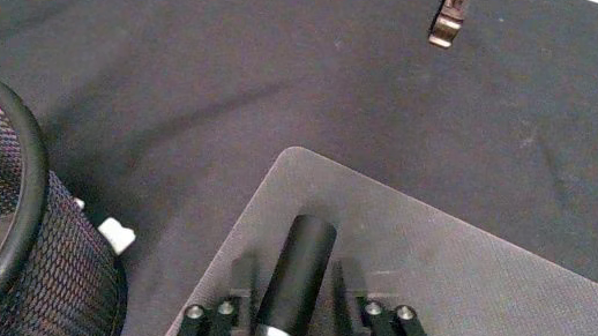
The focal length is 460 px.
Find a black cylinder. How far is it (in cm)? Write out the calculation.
Pixel: (286, 306)
Opposite edges: (280, 328), (317, 218)
Apparent size = sqrt((317 - 280)^2 + (328 - 218)^2) = 116 px
Actual size: about 4.4 cm
Distance = focal length * actual size / apparent size = 460 * 4.4 / 116 = 17.4 cm
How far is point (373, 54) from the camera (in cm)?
26.5
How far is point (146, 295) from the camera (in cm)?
17.9
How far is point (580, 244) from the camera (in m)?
0.202
